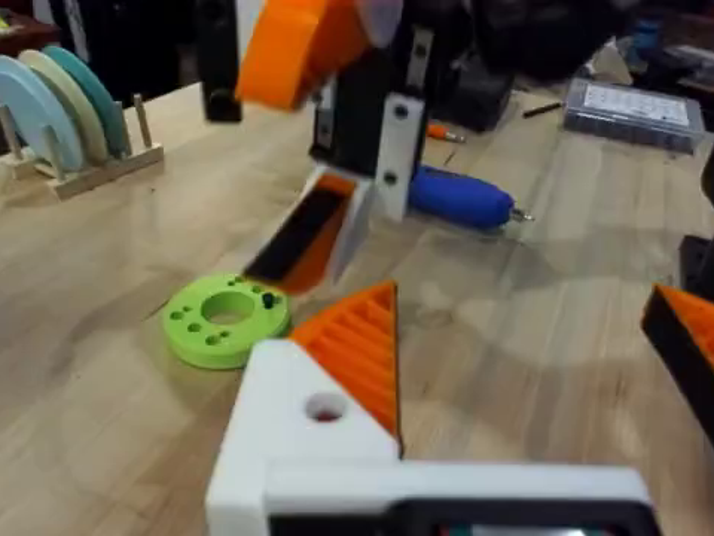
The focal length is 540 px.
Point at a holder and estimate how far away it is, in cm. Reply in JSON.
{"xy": [107, 170], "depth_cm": 55.3}
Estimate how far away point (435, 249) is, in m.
0.517
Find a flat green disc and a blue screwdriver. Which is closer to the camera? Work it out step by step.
Flat green disc: pixel (225, 317), depth ≈ 40.8 cm
Blue screwdriver: pixel (454, 197), depth ≈ 53.2 cm
Comparison: 40.8 < 53.2
Closer: flat green disc
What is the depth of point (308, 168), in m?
0.625
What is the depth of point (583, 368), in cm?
40.5
